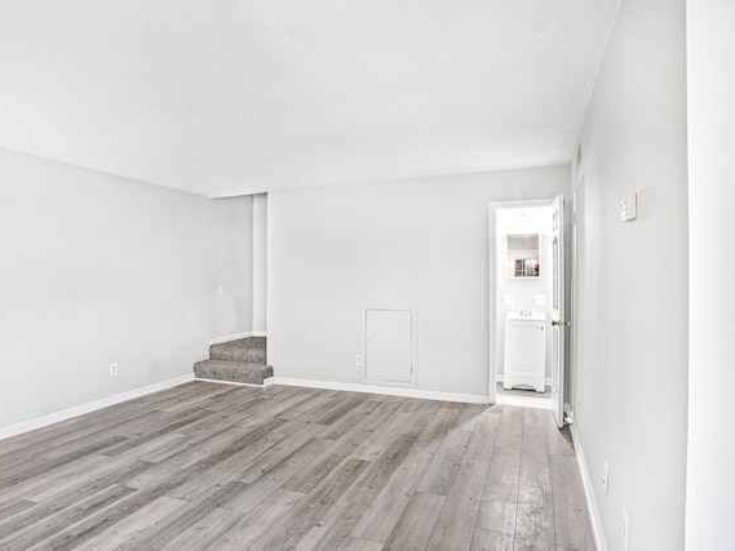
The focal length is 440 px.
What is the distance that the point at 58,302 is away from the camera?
406 cm

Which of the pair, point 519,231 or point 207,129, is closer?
point 207,129

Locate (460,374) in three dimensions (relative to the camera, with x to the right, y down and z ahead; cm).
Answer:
(100, 107, 478)

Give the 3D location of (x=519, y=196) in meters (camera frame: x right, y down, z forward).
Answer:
(1.57, -0.81, 4.59)

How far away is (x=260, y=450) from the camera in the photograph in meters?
3.41

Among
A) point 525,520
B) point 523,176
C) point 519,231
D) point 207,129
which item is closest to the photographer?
point 525,520

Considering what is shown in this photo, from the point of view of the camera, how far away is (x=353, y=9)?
1808mm

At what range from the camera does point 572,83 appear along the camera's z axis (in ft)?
8.43

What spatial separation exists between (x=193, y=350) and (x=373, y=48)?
4.71 m

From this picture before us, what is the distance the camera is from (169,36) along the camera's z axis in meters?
1.99

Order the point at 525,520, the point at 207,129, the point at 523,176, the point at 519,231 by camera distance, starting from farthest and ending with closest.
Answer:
the point at 519,231
the point at 523,176
the point at 207,129
the point at 525,520

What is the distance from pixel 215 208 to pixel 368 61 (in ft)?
14.3

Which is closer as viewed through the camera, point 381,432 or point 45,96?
point 45,96

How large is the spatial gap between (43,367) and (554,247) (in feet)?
16.1

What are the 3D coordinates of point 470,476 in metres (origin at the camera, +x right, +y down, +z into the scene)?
(0.70, 1.37, 3.01)

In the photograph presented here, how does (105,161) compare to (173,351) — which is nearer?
(105,161)

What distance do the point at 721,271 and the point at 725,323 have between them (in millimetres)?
108

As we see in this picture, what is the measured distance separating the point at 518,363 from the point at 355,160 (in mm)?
3121

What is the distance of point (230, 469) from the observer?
3.09 m

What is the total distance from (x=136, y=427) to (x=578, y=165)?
14.5 feet

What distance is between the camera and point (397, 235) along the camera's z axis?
16.4 ft

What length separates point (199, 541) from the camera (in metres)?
2.24

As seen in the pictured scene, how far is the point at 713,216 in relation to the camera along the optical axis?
0.95m
